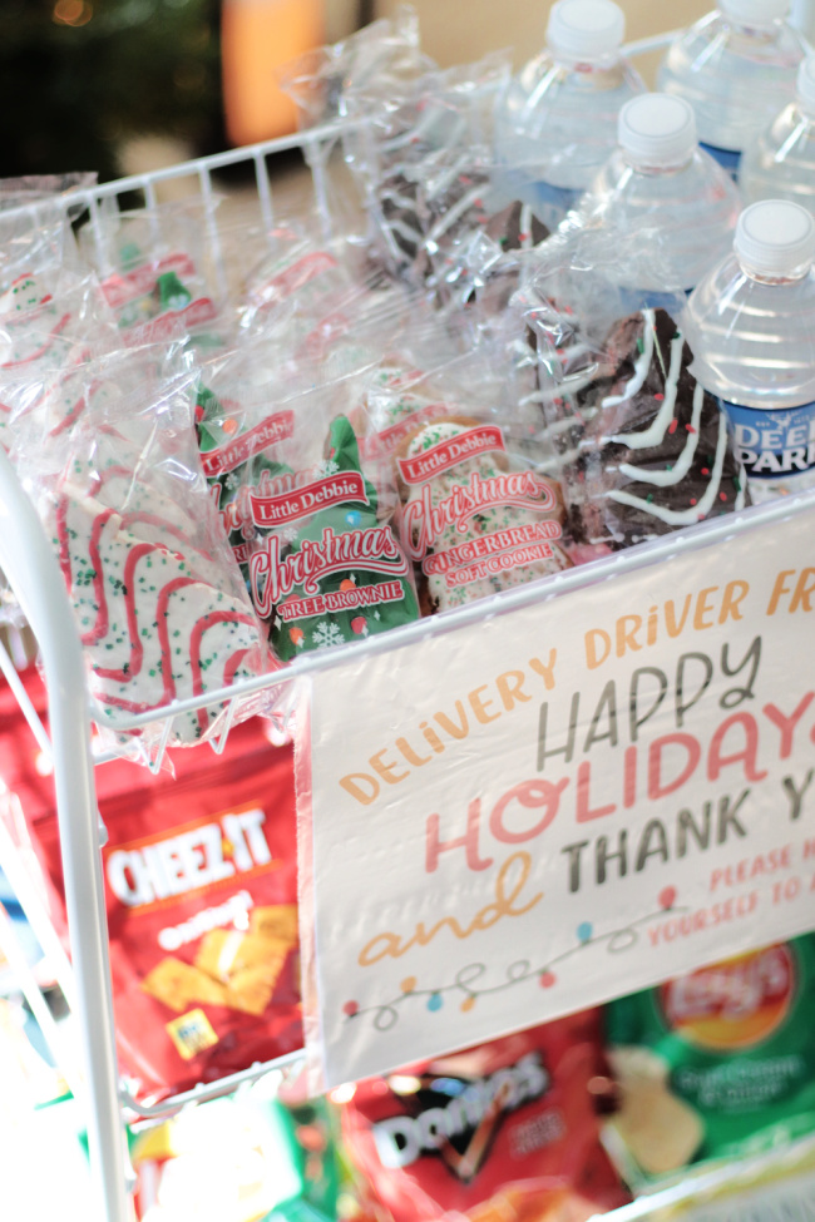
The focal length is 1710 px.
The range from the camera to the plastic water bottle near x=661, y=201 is 25 inches.
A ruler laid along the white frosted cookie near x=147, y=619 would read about 3 inches.
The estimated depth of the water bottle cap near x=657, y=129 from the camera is 24 inches.
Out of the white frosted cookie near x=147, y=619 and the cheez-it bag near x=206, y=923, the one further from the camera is the cheez-it bag.
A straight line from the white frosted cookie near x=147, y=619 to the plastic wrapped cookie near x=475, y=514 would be 5 inches long.
